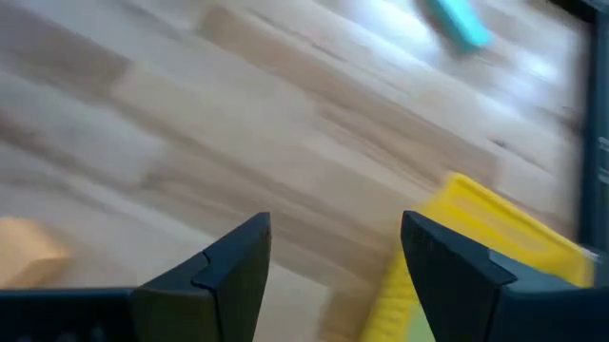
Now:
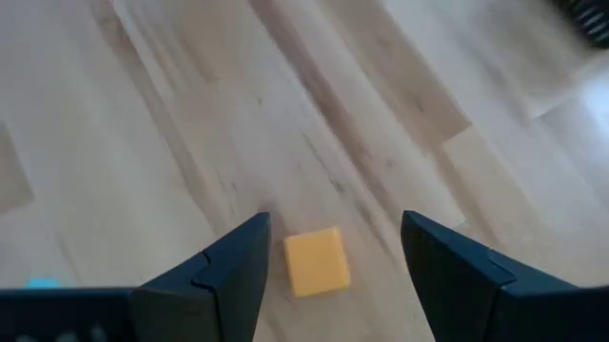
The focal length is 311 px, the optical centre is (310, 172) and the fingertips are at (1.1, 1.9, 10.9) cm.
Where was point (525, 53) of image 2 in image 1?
out of view
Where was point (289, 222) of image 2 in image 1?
out of view
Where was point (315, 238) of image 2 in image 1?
out of view
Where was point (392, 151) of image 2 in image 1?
[60, 119]
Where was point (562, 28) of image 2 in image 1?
out of view
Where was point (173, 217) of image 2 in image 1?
out of view
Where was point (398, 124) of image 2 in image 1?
[54, 90]
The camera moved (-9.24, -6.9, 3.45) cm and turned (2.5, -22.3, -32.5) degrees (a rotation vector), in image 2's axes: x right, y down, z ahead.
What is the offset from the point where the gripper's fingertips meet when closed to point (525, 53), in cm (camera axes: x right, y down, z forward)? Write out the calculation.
Match in image 1: out of view, so can't triangulate
Depth by eye ≈ 23.1 cm
Right of the camera ≈ 16.2 cm
Down from the camera ≈ -8.9 cm
From the fingertips = (right, down, depth) − fingertips = (16.2, -8.9, 23.1) − (1.1, 1.9, 10.9) = (15.1, -10.8, 12.2) cm
Would closing now pinch that exact spot? no
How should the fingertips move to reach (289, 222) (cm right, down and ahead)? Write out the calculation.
Match in image 1: out of view, so can't triangulate
Depth by eye ≈ 19.3 cm
Right of the camera = (x − centre x) × depth / focal length = (289 − 310) × 19.3 / 311 = -1.3 cm
Down from the camera = (y − centre y) × depth / focal length = (222 − 172) × 19.3 / 311 = 3.1 cm
From the fingertips = (right, down, depth) − fingertips = (-1.3, 3.1, 19.3) − (1.1, 1.9, 10.9) = (-2.4, 1.2, 8.4) cm
Would closing now pinch that exact spot? no
